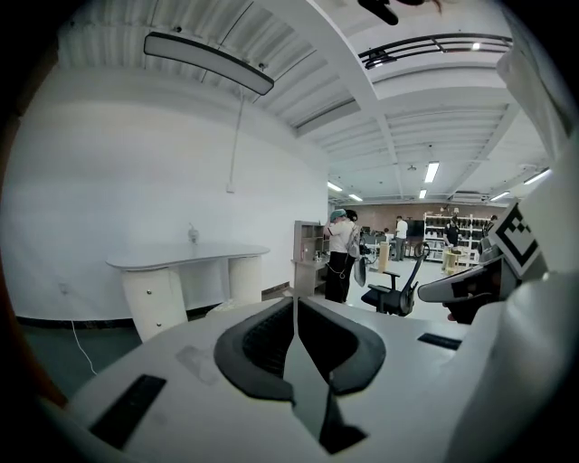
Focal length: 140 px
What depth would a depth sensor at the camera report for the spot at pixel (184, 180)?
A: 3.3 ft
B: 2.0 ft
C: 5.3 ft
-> A: 3.3 ft
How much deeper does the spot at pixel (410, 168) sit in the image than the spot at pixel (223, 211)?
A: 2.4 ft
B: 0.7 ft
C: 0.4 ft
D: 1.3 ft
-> A: 2.4 ft
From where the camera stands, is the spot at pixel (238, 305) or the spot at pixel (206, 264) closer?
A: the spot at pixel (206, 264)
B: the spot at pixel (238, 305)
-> B: the spot at pixel (238, 305)
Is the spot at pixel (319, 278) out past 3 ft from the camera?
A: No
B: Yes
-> B: Yes
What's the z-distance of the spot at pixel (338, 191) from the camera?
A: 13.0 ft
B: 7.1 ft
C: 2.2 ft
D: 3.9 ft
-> A: 13.0 ft
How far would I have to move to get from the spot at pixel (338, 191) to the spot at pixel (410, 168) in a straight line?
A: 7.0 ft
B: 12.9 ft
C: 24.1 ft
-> A: 7.0 ft
